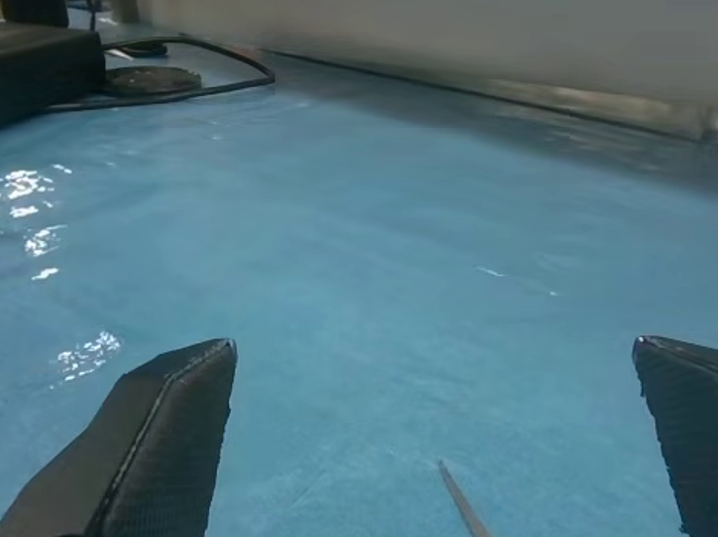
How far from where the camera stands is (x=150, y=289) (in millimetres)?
276

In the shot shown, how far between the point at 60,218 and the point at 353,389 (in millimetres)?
207

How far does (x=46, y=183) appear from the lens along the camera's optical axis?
37.2cm

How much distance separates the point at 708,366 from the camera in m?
0.083

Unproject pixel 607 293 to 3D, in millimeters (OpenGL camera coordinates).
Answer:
(122, -13, -293)

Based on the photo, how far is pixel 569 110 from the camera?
590mm

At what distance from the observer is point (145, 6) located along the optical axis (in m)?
0.952

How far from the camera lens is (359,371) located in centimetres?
23.5

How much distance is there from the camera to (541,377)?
0.769 ft

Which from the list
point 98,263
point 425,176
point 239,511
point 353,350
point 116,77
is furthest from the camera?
point 116,77

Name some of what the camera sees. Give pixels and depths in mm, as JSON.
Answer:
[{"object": "blue-covered counter", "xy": [385, 287], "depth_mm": 291}]

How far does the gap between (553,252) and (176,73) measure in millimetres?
431

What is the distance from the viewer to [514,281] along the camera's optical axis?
30.1cm

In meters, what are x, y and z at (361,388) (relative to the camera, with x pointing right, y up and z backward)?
(0.001, -0.046, -0.226)

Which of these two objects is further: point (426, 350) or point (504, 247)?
point (504, 247)

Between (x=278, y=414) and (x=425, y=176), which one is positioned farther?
(x=425, y=176)

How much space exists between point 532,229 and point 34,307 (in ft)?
0.866

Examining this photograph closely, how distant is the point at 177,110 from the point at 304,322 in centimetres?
34.0
